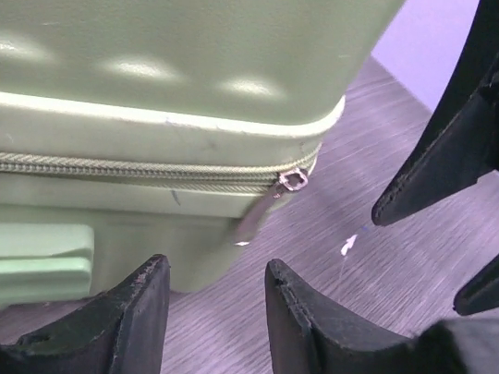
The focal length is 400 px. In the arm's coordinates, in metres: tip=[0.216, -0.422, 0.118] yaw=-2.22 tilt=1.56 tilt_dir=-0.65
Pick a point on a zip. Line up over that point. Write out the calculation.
Zip: pixel (226, 179)
Where the gripper would land: (158, 357)
Error right in the image ~ -0.007 m (measured in the arm's xy plane; from this camera angle, the point appears right of the landing spot)
Error up in the image ~ 0.015 m
Image right, in the arm's axes = (cos(yaw), sin(yaw)) = (cos(-2.22), sin(-2.22)) = (-0.605, -0.797)
Image up, in the arm's axes = (-sin(yaw), cos(yaw)) = (0.797, -0.605)
Move = error right * image right + error up * image up = -0.007 * (-0.605, -0.797) + 0.015 * (0.797, -0.605) = (0.016, -0.003) m
Goal = tip + move = (0.216, -0.422) + (0.016, -0.003) = (0.232, -0.425) m
Distance to move = sqrt(0.016**2 + (-0.003)**2) = 0.016 m
Lined up before moving (within 0.02 m)? 0.016 < 0.02, so yes
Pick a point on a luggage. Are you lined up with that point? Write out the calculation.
Luggage: pixel (74, 134)
Where the gripper would land: (158, 357)
Error right in the image ~ -0.055 m
Error up in the image ~ 0.003 m
Image right, in the arm's axes = (cos(yaw), sin(yaw)) = (cos(-2.22), sin(-2.22)) = (-0.605, -0.797)
Image up, in the arm's axes = (-sin(yaw), cos(yaw)) = (0.797, -0.605)
Move = error right * image right + error up * image up = -0.055 * (-0.605, -0.797) + 0.003 * (0.797, -0.605) = (0.036, 0.042) m
Goal = tip + move = (0.216, -0.422) + (0.036, 0.042) = (0.252, -0.380) m
Distance to move = sqrt(0.036**2 + 0.042**2) = 0.055 m
Lined up (within 0.02 m)? 0.055 >= 0.02, so no
